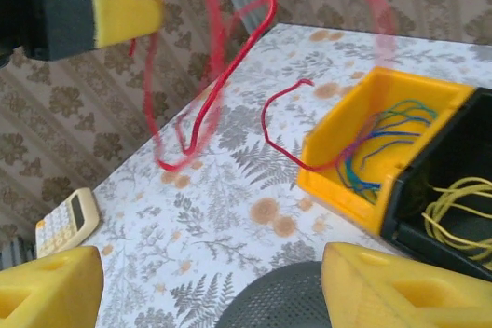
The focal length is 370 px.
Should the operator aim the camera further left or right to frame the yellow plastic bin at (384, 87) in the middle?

right

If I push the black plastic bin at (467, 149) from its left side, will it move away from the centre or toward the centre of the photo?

away from the centre

